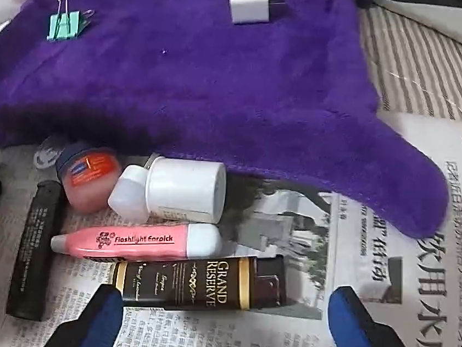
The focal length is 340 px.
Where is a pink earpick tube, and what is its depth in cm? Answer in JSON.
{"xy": [137, 241], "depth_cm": 15.0}
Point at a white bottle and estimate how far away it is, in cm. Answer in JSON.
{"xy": [186, 191], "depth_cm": 14.5}
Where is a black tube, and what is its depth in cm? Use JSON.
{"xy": [35, 252], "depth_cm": 15.5}
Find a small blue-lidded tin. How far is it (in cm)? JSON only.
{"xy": [87, 180], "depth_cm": 16.5}
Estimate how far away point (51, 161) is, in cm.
17.7
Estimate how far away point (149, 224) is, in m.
0.160
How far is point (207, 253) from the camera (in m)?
0.146
